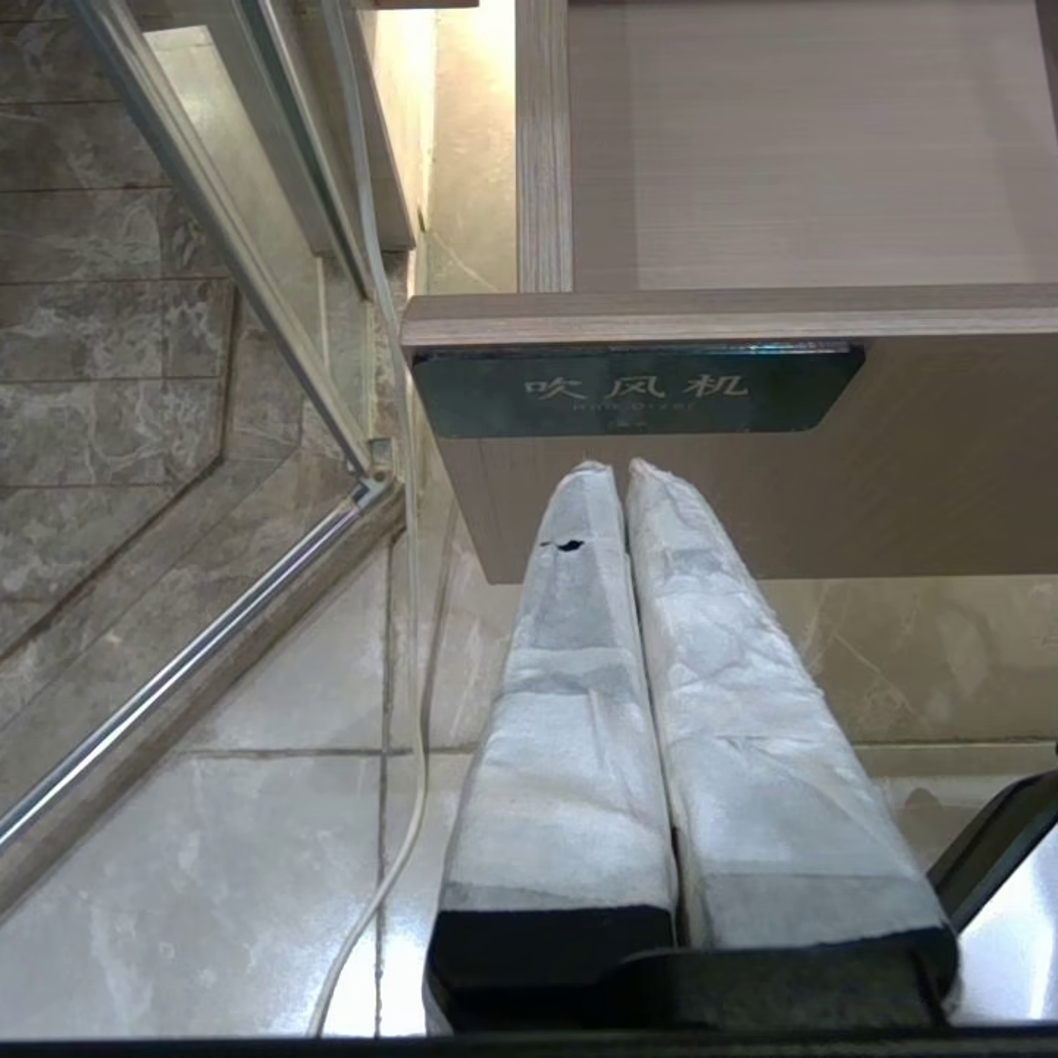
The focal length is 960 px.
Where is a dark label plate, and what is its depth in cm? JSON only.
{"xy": [753, 387], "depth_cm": 22.1}
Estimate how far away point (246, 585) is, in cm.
57.9
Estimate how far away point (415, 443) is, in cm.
58.3
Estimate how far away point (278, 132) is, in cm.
45.9
